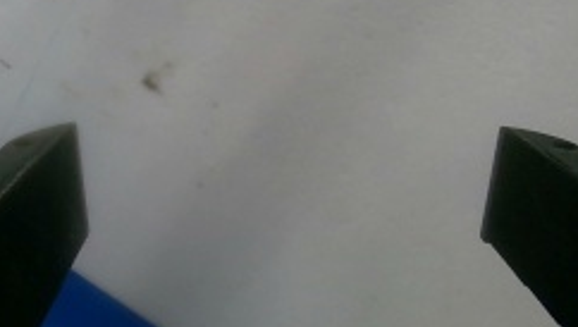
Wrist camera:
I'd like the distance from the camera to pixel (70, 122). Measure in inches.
7.6 inches
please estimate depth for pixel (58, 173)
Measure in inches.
3.5 inches
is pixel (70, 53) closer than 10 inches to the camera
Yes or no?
Yes
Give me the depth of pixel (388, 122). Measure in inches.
7.5 inches
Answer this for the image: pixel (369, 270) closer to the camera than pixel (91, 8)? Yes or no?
No
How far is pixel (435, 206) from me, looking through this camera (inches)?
7.9 inches
